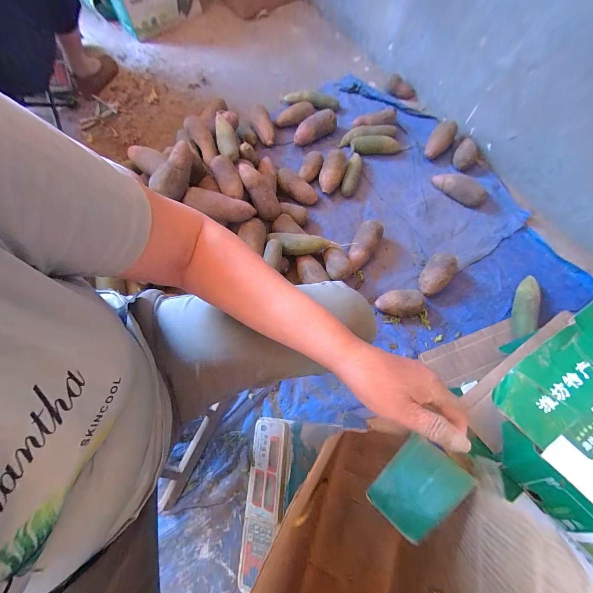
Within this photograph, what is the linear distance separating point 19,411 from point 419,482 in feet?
1.08

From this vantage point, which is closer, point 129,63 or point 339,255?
point 339,255

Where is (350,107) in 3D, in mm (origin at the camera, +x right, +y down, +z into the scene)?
(202, -710, 1012)

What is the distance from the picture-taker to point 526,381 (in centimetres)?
39.8

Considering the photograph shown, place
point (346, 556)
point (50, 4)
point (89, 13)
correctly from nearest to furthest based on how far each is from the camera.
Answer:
1. point (346, 556)
2. point (50, 4)
3. point (89, 13)

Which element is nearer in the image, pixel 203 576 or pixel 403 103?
pixel 203 576

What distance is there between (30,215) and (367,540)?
0.60 metres

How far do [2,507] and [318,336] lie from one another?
0.779 feet

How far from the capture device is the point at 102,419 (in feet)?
0.71

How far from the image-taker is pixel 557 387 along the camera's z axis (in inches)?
15.19

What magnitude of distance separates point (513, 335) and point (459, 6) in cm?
97.8

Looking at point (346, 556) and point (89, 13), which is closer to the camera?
point (346, 556)

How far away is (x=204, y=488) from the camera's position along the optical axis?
2.059 ft

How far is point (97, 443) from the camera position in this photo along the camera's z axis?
0.22m

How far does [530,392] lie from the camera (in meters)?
0.39

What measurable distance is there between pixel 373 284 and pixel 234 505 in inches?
26.31

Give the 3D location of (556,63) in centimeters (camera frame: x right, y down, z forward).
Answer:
(64.9, -58.1, 67.0)

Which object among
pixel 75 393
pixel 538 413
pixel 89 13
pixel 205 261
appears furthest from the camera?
pixel 89 13

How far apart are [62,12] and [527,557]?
4.437 ft

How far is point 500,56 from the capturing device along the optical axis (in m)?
0.77

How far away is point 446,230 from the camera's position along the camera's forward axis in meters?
0.87

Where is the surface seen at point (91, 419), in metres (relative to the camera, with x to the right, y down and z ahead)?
(-0.158, 0.095, 0.207)

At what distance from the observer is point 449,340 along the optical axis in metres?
0.76
